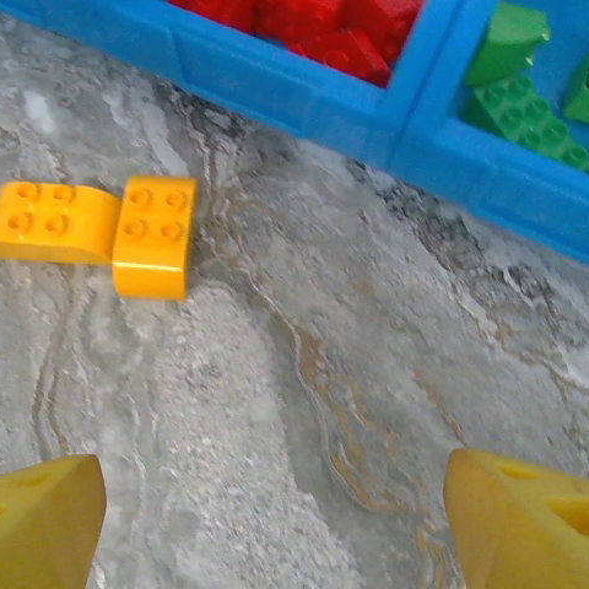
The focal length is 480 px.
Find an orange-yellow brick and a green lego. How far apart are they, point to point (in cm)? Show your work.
Orange-yellow brick: at (158, 205), depth ≈ 21.9 cm
Green lego: at (507, 109), depth ≈ 23.9 cm
Gap in the image plane ≈ 17.8 cm
Depth gap = 23.9 - 21.9 = 2.0 cm
Straight-line distance = √(gap in the image plane² + depth gap²) = √(17.8² + 2.0²) = 17.9 cm
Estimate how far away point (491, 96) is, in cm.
24.3
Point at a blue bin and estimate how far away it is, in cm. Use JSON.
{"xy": [404, 129], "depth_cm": 19.7}
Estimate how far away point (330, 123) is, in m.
0.21
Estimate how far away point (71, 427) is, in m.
0.20
